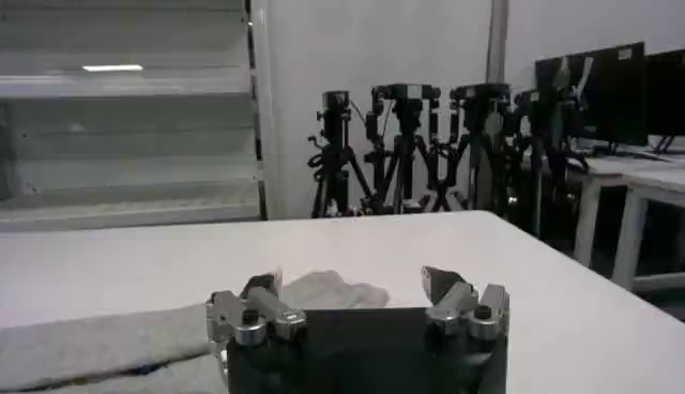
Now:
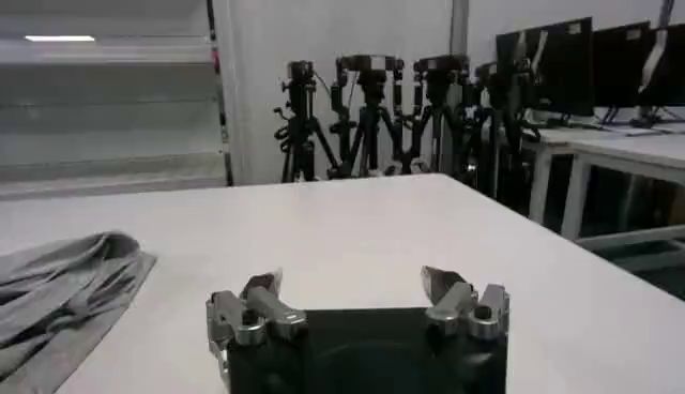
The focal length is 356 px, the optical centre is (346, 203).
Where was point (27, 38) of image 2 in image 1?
[84, 68]
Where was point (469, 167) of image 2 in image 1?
[510, 199]
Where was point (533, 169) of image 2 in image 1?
[580, 202]
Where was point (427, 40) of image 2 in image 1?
[464, 66]
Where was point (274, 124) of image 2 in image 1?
[308, 153]
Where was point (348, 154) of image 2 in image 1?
[382, 184]
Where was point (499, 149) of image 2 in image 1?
[541, 179]
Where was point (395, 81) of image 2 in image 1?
[431, 110]
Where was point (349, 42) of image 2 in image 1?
[385, 70]
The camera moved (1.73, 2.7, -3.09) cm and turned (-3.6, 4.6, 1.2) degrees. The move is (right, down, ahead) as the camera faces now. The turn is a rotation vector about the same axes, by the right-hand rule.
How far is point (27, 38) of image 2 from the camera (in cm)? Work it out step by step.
Match in image 1: (84, 68)
Lens distortion: small
With the camera's turn undone = (84, 68) rotated by (3.6, -4.6, -1.2) degrees = (26, 38)
Parallax in x = 26 - 27 = -1 px, too small to triangulate
Depth by eye ≈ 118.7 cm
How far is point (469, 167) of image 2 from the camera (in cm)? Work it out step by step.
Match in image 1: (510, 199)
Lens distortion: small
With the camera's turn undone = (510, 199) rotated by (3.6, -4.6, -1.2) degrees = (477, 174)
Parallax in x = 477 - 469 = 8 px, too small to triangulate
Depth by eye ≈ 125.9 cm
